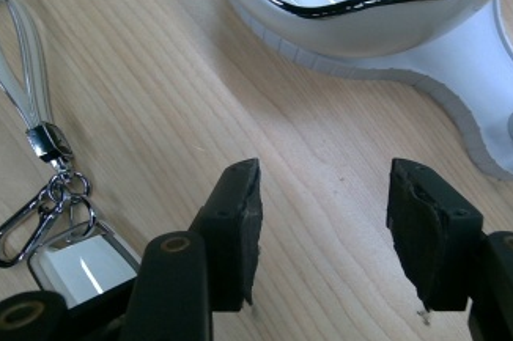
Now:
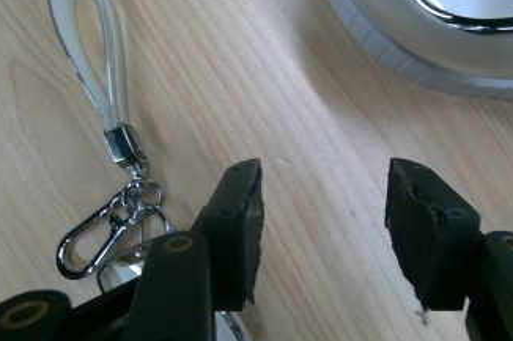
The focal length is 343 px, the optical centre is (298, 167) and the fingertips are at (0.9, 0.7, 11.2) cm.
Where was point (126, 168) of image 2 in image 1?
[50, 162]
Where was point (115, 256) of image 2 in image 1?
[45, 243]
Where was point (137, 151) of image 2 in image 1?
[60, 146]
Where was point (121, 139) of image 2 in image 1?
[43, 135]
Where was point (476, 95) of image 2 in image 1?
[366, 77]
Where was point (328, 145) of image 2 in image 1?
[239, 130]
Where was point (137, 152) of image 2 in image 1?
[59, 147]
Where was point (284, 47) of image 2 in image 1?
[193, 47]
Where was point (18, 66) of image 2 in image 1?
out of view
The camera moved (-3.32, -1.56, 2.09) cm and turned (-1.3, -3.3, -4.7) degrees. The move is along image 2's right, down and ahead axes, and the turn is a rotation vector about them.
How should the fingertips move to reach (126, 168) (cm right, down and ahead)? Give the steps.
In image 1: (50, 162)
Lens distortion: small
Corrected for the turn = (50, 162) rotated by (1.3, 3.3, 4.7) degrees = (80, 136)
Shift in x = 80 - 126 = -46 px
Pixels from centre = 80 - 298 = -218 px
Depth = (focal length × move right - pixels from centre × move ahead) / shift = (343 × (-3.32) - (-218) × 2.09) / (-46) = (-1138.76 - (-455.62)) / (-46) = -683.14 / (-46) = 14.9 cm
Right of the camera = (x - centre x) × depth / focal length = (126 - 298) × 14.9 / 343 = -7.5 cm
Down from the camera = (y - centre y) × depth / focal length = (168 - 167) × 14.9 / 343 = 0.0 cm
From the fingertips = (right, down, depth) - fingertips = (-7.5, 0.0, 14.9) - (0.9, 0.7, 11.2) = (-8.4, -0.7, 3.7) cm
Between the fingers? no
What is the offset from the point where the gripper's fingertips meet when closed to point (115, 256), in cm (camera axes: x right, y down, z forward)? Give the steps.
In image 1: (45, 243)
Lens distortion: small
Corrected for the turn = (45, 243) rotated by (1.3, 3.3, 4.7) degrees = (70, 213)
Shift in x = 70 - 115 = -45 px
Pixels from centre = 70 - 298 = -228 px
Depth = (focal length × move right - pixels from centre × move ahead) / shift = (343 × (-3.32) - (-228) × 2.09) / (-45) = (-1138.76 - (-476.52)) / (-45) = -662.24 / (-45) = 14.7 cm
Right of the camera = (x - centre x) × depth / focal length = (115 - 298) × 14.7 / 343 = -7.8 cm
Down from the camera = (y - centre y) × depth / focal length = (256 - 167) × 14.7 / 343 = 3.8 cm
From the fingertips = (right, down, depth) - fingertips = (-7.8, 3.8, 14.7) - (0.9, 0.7, 11.2) = (-8.7, 3.1, 3.5) cm
Between the fingers? no
